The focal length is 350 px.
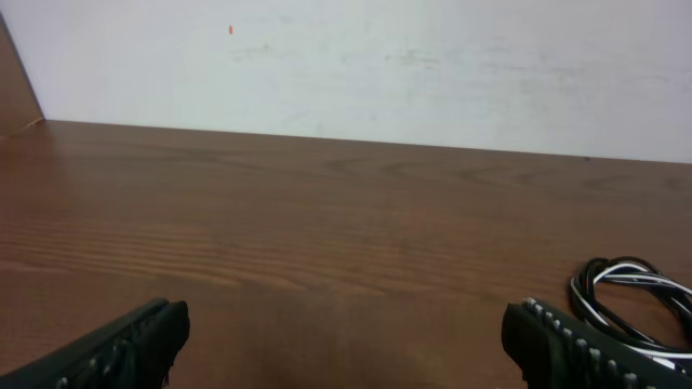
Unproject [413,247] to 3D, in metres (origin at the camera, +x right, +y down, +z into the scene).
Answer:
(0.070, 0.057, 0.380)

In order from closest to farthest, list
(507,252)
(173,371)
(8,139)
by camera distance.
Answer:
(173,371) → (507,252) → (8,139)

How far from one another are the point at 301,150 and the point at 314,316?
1.072 feet

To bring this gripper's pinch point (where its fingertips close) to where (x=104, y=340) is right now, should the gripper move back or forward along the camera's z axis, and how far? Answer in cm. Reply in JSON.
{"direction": "back", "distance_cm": 2.6}

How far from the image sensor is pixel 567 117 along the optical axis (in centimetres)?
58.9

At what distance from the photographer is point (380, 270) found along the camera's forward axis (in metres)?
0.348

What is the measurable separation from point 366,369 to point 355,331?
0.111ft

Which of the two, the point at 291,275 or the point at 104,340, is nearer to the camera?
the point at 104,340

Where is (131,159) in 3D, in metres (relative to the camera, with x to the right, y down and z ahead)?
(-0.320, -0.052, 0.513)

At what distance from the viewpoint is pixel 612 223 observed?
0.444 meters

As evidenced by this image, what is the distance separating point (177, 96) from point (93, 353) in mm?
610

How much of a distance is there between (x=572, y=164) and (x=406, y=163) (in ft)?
0.949

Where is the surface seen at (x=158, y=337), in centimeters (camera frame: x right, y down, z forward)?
(-4.7, 3.5, 8.6)

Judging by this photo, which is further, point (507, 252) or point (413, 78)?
point (413, 78)

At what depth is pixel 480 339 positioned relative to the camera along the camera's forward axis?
0.287 meters

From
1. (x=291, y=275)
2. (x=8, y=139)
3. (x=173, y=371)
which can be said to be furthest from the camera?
(x=8, y=139)

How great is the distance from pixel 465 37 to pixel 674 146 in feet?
1.411

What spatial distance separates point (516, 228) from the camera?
1.386 feet

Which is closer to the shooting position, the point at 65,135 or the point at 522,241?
the point at 522,241

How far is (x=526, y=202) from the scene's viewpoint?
0.473m

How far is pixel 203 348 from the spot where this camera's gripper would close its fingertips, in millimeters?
220

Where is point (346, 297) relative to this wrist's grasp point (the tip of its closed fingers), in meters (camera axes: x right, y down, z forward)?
(-0.001, 0.059, 0.222)

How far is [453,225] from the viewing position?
1.376 ft

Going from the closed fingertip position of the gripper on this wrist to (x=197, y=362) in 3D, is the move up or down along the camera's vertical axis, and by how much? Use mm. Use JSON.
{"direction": "down", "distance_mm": 90}

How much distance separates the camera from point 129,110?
0.606m

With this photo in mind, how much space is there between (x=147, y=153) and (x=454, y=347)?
49.8 cm

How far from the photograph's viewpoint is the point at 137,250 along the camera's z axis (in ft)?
1.157
